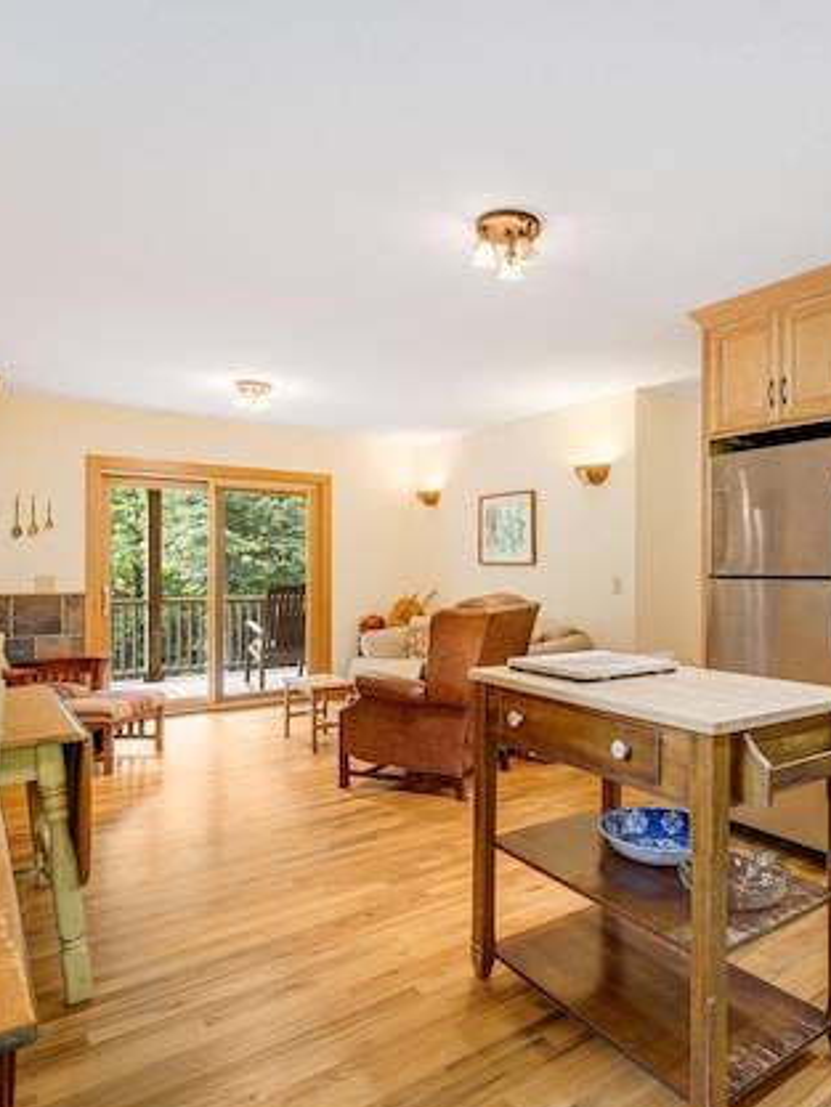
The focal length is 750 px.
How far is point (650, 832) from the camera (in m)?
2.001
